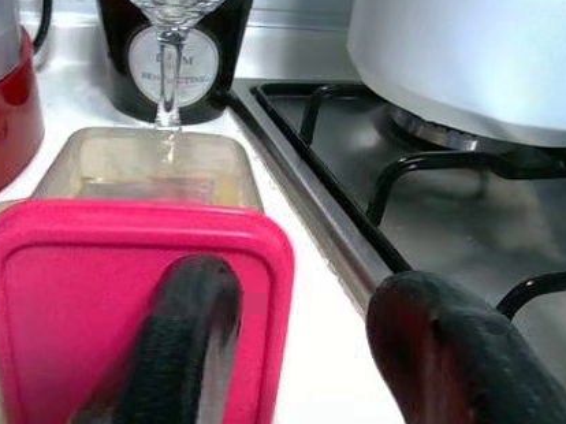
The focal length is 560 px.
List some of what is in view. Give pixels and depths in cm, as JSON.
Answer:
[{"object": "dark bottle", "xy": [179, 58], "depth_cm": 29.9}, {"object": "pink lid", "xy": [101, 318], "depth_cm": 10.5}]

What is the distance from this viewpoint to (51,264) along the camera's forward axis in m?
0.100

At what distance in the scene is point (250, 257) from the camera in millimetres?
111

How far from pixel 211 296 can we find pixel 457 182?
268 mm

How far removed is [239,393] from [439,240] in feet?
0.579

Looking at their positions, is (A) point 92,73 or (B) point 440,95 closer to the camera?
(B) point 440,95

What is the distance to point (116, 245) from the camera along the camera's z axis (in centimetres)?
10.0

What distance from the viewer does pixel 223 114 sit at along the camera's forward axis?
1.308 feet

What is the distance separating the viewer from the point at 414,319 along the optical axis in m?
0.088

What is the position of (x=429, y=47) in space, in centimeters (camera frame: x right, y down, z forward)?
(7.6, -8.5, 29.6)

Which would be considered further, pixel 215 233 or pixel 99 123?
pixel 99 123

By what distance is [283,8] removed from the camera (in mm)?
472

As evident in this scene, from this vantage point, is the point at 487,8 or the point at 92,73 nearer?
the point at 487,8

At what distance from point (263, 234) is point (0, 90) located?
209 mm

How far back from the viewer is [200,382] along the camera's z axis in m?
0.064

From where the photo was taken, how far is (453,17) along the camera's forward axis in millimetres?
284

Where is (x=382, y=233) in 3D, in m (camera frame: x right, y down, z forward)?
(0.048, 0.011, 0.273)

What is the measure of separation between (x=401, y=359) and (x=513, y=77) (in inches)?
9.05
